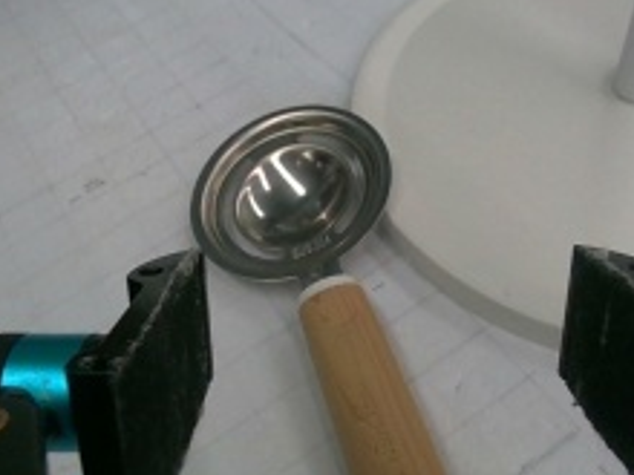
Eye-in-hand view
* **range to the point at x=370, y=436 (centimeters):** 15.9
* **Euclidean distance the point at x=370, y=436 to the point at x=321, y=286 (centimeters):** 4.7
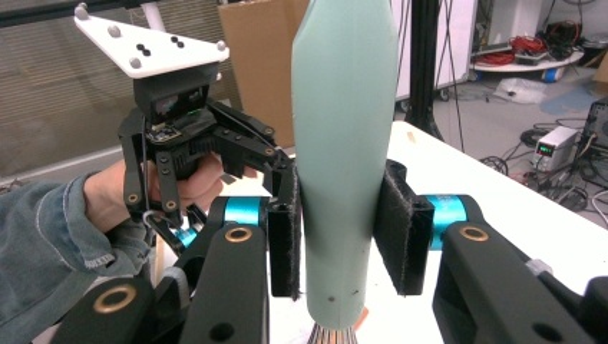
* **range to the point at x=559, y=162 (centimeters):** 144.8
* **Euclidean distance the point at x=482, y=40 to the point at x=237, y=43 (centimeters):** 214.4
